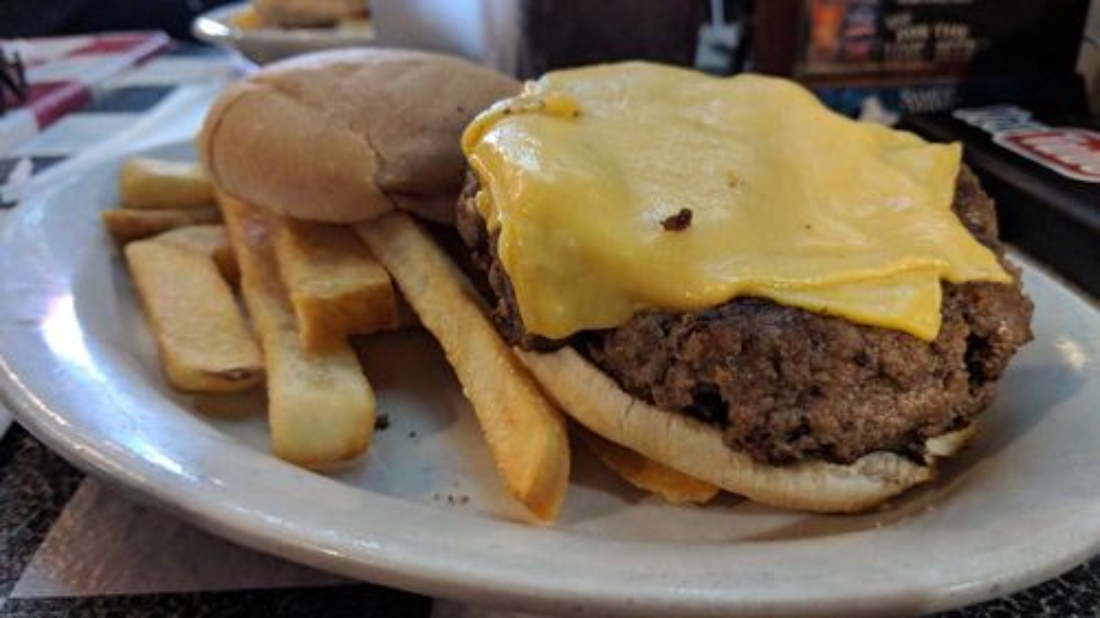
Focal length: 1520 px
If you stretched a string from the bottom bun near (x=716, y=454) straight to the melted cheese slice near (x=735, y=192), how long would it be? That's roughly 5.8 centimeters.
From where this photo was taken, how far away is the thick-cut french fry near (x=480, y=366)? 33.7 centimeters, roughly.
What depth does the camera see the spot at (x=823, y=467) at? 30.7 centimeters from the camera.
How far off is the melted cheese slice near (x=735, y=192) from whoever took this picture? 32.6 centimeters, roughly.
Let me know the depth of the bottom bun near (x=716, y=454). The camera is 30.9 centimeters from the bottom bun near (x=716, y=454).
